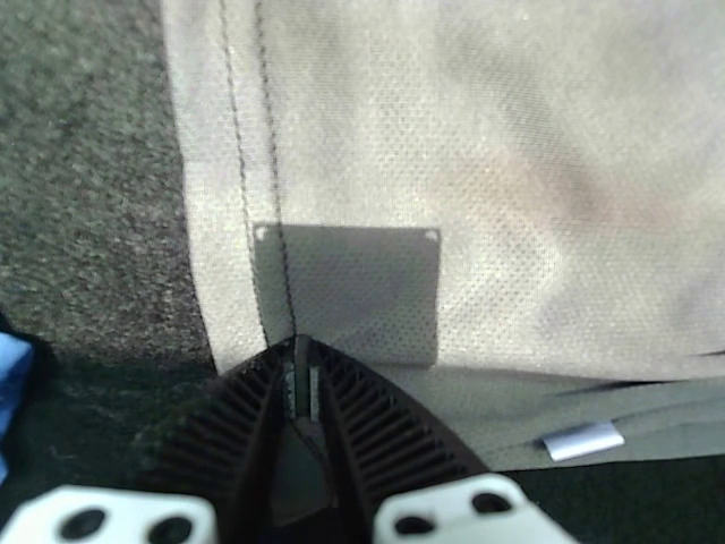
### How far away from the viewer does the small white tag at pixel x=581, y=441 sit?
0.139 metres.

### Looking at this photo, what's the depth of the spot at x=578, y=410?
0.138 metres.

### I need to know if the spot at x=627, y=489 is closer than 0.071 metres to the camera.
No.

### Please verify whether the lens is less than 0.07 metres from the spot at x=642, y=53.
No.

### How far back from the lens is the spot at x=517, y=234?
0.120 metres.

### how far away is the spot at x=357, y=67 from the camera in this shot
0.110 metres.

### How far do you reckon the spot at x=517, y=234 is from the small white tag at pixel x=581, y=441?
0.062 metres.

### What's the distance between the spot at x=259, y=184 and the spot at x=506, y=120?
0.057 metres.

